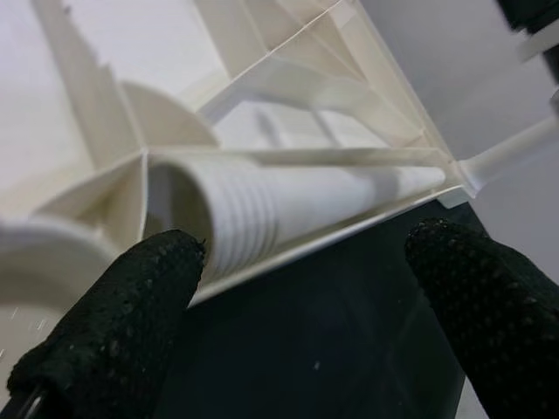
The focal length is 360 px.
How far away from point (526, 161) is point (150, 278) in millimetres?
498

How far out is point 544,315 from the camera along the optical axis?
0.06m

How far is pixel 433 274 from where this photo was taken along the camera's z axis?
0.291 feet

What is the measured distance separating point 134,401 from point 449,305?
0.224 ft

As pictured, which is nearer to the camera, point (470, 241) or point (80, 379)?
point (80, 379)

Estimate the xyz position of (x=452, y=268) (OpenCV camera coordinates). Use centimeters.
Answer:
(4.0, 1.4, 8.2)

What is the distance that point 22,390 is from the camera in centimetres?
5.1

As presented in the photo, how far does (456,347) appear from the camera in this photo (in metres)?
0.08

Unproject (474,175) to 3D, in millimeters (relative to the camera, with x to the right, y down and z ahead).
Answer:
(247, -40, 449)

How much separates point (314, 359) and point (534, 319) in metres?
0.14

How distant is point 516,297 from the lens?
6.4cm

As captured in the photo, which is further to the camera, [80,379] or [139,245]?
[139,245]

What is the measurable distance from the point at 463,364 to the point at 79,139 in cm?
15.1

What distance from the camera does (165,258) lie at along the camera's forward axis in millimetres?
79

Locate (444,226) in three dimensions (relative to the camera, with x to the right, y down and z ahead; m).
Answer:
(0.043, 0.005, 0.094)

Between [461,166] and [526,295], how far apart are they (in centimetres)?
43.0

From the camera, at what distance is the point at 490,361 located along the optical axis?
0.228 ft

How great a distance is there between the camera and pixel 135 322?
6.3cm

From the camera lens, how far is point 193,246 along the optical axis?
9.3 centimetres

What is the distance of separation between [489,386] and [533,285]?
2.2cm
